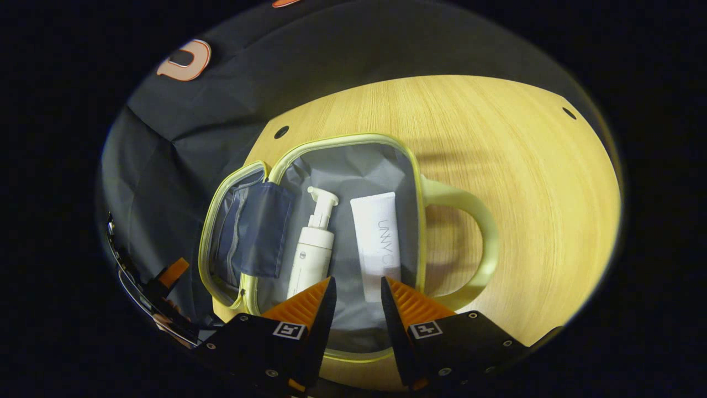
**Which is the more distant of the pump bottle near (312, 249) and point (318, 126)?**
point (318, 126)

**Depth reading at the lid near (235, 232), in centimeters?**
29.2 cm

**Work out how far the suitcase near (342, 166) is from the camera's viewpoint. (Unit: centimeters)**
26.2 cm

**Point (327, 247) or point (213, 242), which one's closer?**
point (327, 247)

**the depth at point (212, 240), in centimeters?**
29.8 cm

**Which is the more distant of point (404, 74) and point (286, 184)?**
point (404, 74)

